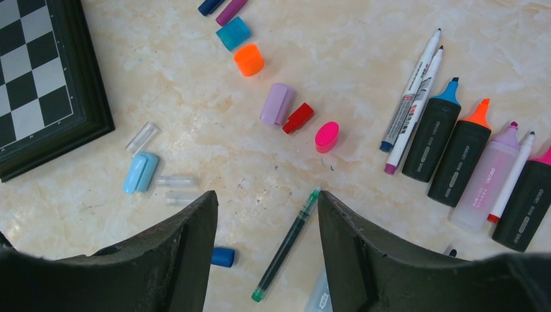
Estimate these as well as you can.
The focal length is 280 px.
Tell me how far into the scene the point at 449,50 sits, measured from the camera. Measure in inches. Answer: Around 10.6 inches.
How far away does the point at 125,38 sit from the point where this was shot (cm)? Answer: Around 33.9 centimetres.
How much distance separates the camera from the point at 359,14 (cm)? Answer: Around 29.1 centimetres.
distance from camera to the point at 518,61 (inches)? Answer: Around 10.1 inches.
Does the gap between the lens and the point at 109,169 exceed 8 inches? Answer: Yes.
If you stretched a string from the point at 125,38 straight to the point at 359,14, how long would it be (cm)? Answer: Around 27.5 centimetres.
